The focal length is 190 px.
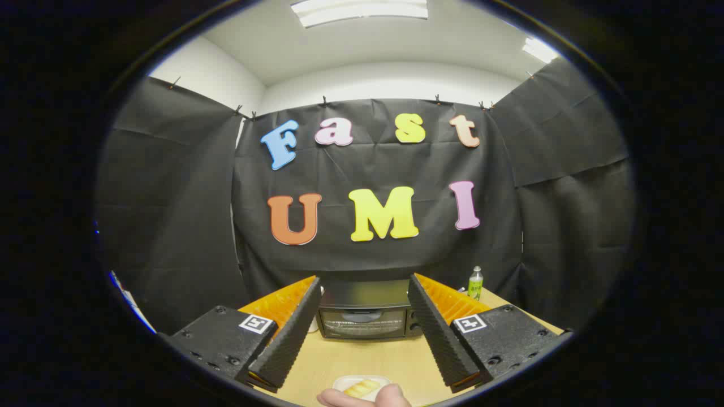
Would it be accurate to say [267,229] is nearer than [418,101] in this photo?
Yes

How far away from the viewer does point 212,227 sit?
30.03 inches

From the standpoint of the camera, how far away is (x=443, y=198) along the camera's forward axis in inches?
38.30

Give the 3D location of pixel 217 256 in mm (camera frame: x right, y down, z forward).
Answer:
(-829, 290, 750)

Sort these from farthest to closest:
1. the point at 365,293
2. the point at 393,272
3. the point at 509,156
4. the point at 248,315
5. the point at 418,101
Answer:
the point at 418,101 > the point at 509,156 > the point at 393,272 > the point at 365,293 > the point at 248,315

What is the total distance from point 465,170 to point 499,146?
0.455 metres

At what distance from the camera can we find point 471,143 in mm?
1042

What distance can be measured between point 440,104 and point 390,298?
152.2 centimetres

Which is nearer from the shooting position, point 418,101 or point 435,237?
point 435,237

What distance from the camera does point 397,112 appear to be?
3.661ft

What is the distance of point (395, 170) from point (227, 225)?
1064mm

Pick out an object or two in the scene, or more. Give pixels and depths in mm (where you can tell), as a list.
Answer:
- black cloth wall (373, 254): 910 mm
- pale wooden bench (367, 359)
- small white tray (341, 383)
- glass-fronted door (365, 316)
- small green-labelled clear bottle (475, 282)

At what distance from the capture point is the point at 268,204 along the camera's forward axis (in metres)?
0.978

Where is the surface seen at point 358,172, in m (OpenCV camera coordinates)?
(-0.043, -0.252, 1.023)

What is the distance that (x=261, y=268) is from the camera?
0.903 m

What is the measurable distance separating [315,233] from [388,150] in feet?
2.252

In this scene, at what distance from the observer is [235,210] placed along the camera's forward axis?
92.4 centimetres

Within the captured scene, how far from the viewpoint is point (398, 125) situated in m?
1.089
